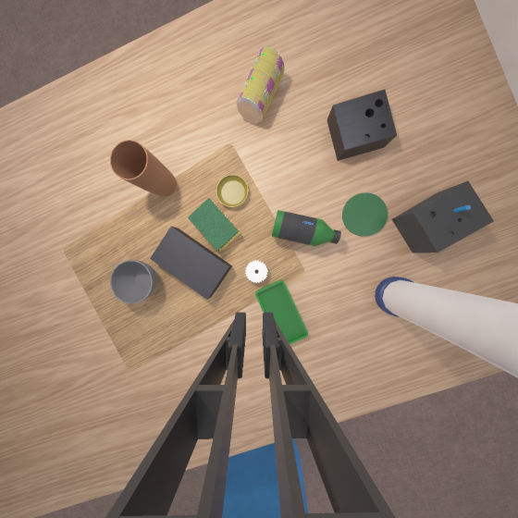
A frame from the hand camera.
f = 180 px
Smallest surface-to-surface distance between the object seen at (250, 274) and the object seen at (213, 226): 7 centimetres
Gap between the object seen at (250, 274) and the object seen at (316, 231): 6 centimetres
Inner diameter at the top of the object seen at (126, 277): 10 centimetres
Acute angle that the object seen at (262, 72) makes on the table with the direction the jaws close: 65 deg
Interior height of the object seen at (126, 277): 5 centimetres
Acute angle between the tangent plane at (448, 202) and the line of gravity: 90 deg
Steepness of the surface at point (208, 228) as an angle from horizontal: 0 deg
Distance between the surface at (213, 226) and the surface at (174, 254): 11 centimetres
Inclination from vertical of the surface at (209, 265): 90 deg
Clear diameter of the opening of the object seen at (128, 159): 7 centimetres
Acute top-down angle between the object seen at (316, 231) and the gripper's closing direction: 12 deg
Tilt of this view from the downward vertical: 4 deg
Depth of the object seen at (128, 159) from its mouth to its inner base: 11 centimetres
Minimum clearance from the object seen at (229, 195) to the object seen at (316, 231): 8 centimetres
